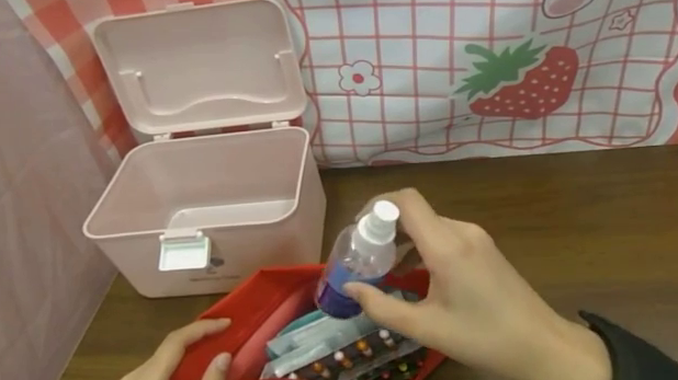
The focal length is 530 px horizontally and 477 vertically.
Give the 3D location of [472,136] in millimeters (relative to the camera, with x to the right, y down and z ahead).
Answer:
(169, -74, 662)

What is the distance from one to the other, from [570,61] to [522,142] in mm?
141

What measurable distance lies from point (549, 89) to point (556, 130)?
7.9 cm

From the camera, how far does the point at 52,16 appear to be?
0.52 metres

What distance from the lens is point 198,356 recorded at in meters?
0.42

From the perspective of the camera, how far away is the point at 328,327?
456 millimetres

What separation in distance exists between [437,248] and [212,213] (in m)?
0.47

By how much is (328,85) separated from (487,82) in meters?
0.18

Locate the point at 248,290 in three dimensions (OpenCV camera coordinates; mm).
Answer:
(-71, 87, 441)

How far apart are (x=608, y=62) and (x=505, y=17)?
160mm

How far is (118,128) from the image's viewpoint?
63.4cm

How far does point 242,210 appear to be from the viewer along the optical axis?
0.69 metres

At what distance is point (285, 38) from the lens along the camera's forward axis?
563 millimetres

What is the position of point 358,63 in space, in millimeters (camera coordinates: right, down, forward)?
(22, -157, 584)

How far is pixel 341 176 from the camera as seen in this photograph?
2.383 feet

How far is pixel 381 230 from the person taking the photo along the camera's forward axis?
0.974 ft

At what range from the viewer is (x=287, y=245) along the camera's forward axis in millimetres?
526
